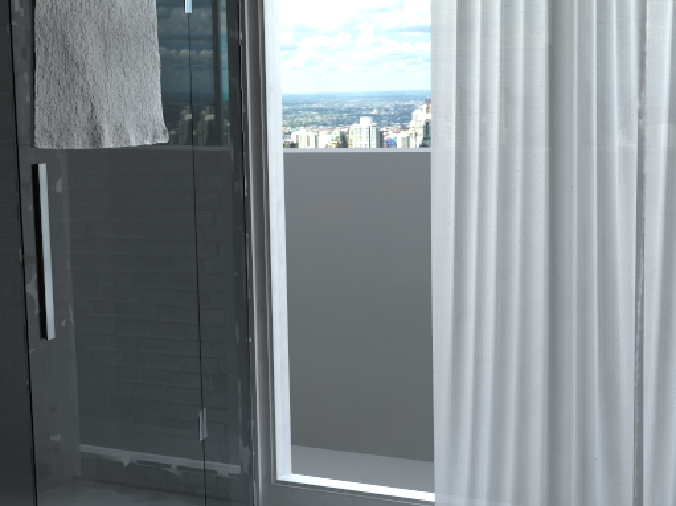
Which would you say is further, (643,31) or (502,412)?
(502,412)

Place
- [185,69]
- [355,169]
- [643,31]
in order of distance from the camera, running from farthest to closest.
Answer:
[355,169] > [185,69] > [643,31]

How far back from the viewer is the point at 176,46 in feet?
11.3

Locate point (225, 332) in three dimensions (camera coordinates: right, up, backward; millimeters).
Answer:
(-367, -259, -3793)

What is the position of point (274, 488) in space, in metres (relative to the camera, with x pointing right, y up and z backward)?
(-0.22, -0.81, -4.02)

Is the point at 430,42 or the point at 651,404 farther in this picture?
the point at 430,42

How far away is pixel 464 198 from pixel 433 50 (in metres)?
0.45

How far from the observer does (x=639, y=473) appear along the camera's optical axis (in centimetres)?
344

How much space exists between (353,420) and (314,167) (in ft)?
2.82

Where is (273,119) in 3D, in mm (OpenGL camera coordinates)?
(-218, 446, -3894)

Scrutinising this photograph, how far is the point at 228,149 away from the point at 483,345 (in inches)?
40.2

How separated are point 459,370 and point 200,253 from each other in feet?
2.87

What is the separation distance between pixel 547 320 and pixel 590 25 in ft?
2.82

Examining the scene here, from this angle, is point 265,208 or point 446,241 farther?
point 265,208

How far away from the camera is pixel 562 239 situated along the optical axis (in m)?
3.44

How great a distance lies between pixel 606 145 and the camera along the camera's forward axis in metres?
3.34

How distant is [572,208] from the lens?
3.45m

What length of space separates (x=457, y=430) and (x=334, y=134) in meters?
1.02

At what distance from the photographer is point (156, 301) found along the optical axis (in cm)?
340

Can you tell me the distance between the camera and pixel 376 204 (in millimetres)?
3792

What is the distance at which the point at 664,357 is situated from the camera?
131 inches

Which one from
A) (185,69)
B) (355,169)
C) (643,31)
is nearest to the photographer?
(643,31)

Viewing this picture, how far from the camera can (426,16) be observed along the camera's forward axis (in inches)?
143
